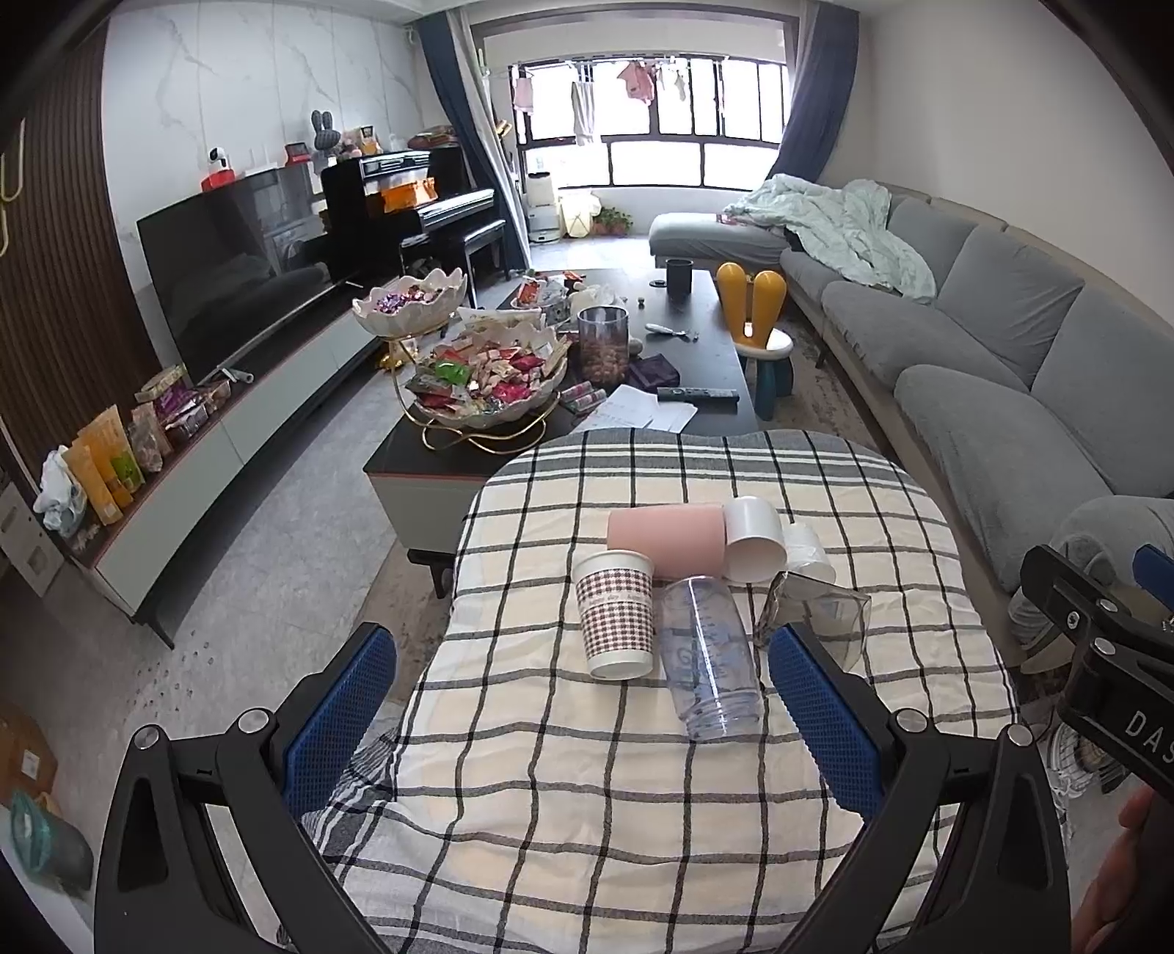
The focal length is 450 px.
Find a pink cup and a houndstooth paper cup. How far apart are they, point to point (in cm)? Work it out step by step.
Pink cup: pixel (665, 542), depth ≈ 39.6 cm
Houndstooth paper cup: pixel (615, 615), depth ≈ 34.5 cm
Difference across the image ≈ 7.1 cm
Depth difference = 39.6 − 34.5 = 5.1 cm
Distance = √(difference across the image² + depth difference²) = √(7.1² + 5.1²) = 8.7 cm
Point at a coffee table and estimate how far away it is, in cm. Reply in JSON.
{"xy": [705, 353], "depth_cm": 99.0}
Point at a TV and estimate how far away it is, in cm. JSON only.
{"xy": [243, 272], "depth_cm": 136.8}
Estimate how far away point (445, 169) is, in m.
2.598
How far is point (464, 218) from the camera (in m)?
2.496
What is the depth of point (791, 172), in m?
2.318
